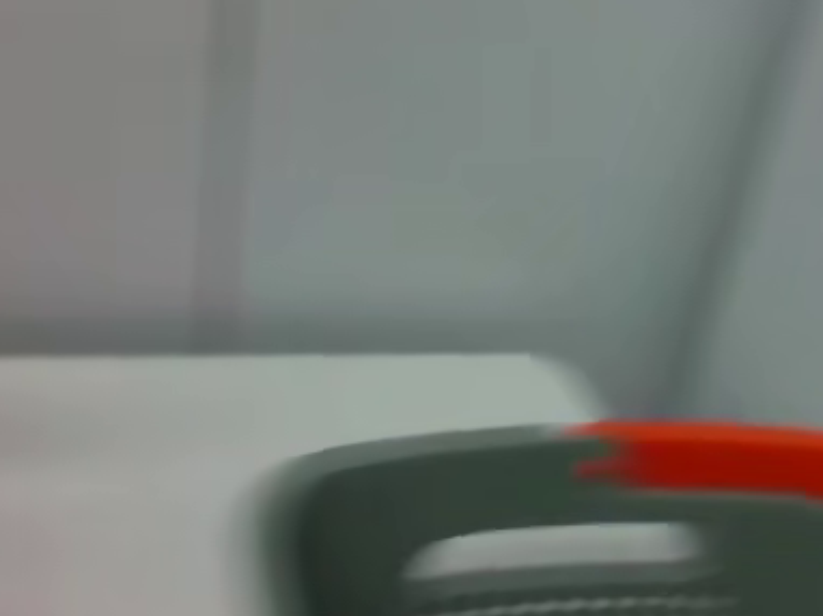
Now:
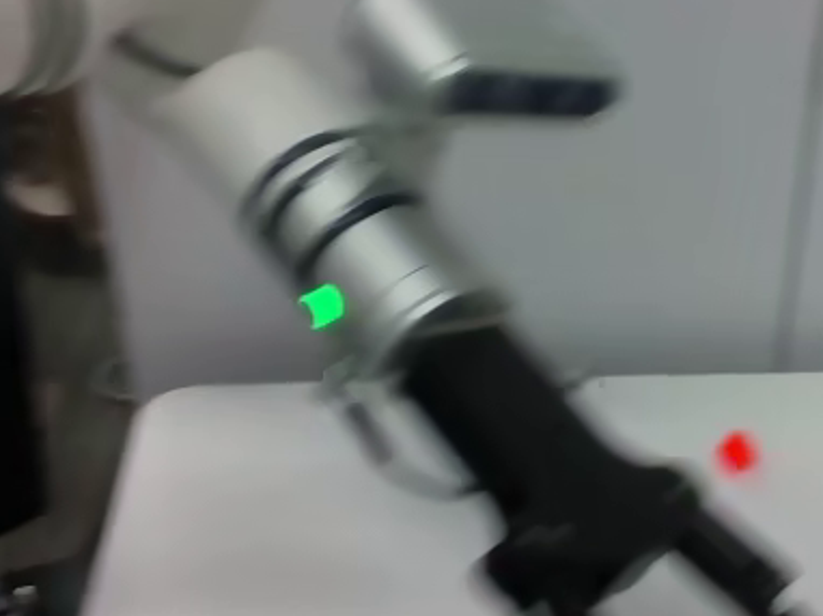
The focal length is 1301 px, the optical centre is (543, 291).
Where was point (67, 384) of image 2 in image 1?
out of view
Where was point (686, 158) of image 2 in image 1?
[73, 122]
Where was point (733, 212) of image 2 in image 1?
[133, 183]
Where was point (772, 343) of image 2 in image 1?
[185, 322]
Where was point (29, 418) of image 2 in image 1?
out of view
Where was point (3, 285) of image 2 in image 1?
out of view
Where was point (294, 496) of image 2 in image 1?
out of view
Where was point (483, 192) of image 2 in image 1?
out of view
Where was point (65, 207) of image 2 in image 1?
out of view
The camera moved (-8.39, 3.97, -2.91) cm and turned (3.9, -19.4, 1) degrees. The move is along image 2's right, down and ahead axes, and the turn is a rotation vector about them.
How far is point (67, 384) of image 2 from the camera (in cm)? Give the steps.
Same point in image 1: out of view, so can't triangulate
Depth by eye: about 203.8 cm
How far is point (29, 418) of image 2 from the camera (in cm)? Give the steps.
Same point in image 1: out of view, so can't triangulate
Depth by eye: about 75.8 cm
